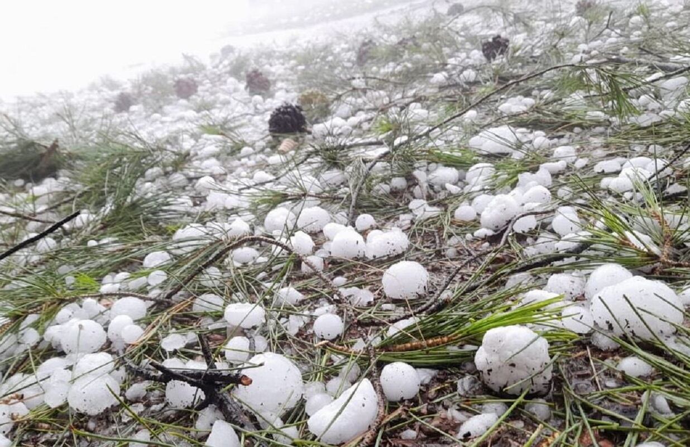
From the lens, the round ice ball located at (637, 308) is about 30.3cm away.
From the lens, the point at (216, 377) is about 32.5cm away.
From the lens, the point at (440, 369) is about 33.9cm away.
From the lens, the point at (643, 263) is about 35.9cm away.
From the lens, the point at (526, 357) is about 29.5cm away.
